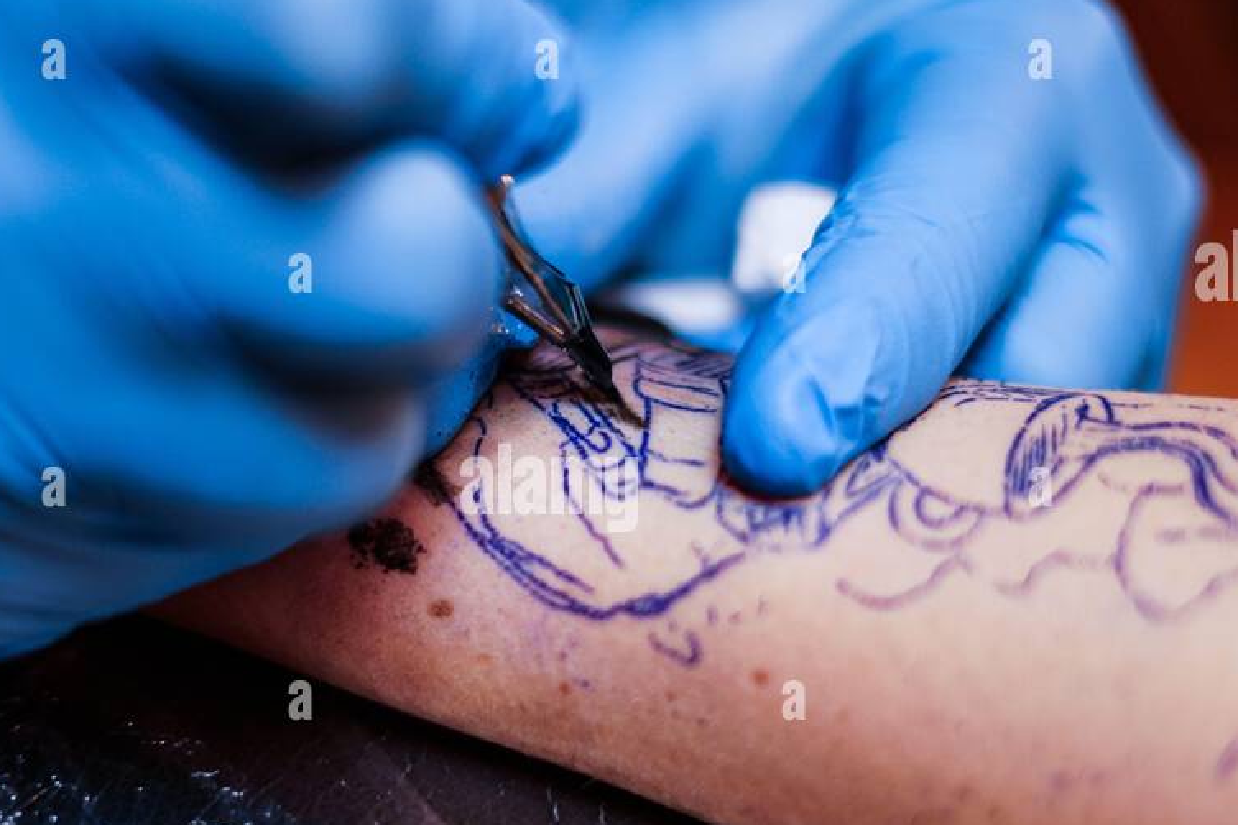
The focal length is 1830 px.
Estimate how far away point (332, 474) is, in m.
0.22
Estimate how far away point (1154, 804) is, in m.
0.22
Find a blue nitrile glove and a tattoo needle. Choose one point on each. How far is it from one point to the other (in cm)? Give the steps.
Blue nitrile glove: pixel (41, 225), depth ≈ 20.5 cm
Tattoo needle: pixel (551, 299), depth ≈ 26.1 cm
Offset in the image plane ≈ 5.7 cm
Depth offset = 26.1 − 20.5 = 5.6 cm
Total distance = √(offset in the image plane² + depth offset²) = √(5.7² + 5.6²) = 8.0 cm
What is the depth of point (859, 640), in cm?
24.2
